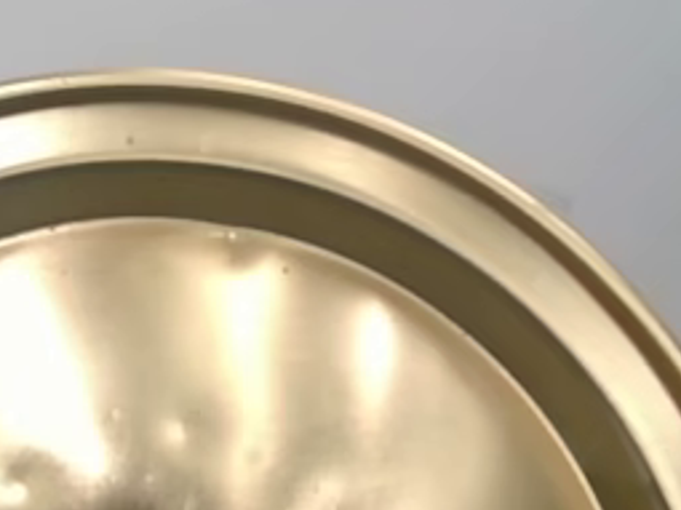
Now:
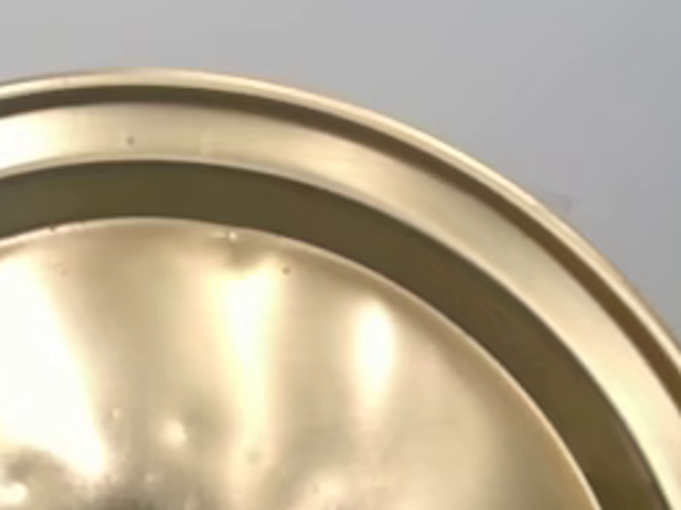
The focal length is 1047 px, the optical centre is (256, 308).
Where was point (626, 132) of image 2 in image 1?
[622, 128]
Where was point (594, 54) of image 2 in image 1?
[590, 50]
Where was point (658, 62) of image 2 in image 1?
[655, 58]
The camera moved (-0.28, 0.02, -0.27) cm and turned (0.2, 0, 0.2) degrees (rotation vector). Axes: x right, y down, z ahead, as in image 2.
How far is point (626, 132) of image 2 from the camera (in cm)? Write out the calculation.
Match in image 1: (622, 128)
Lens distortion: small
Without the rotation = (622, 128) rotated by (-0.2, 0, -0.2) degrees = (621, 130)
Disparity in x = 621 - 626 = -5 px, too small to triangulate
Depth ~ 41.7 cm
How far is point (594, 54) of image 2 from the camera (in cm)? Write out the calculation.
Match in image 1: (590, 50)
Lens distortion: small
Without the rotation = (590, 50) rotated by (-0.2, 0, -0.2) degrees = (589, 53)
Disparity in x = 589 - 594 = -5 px, too small to triangulate
Depth ~ 42.1 cm
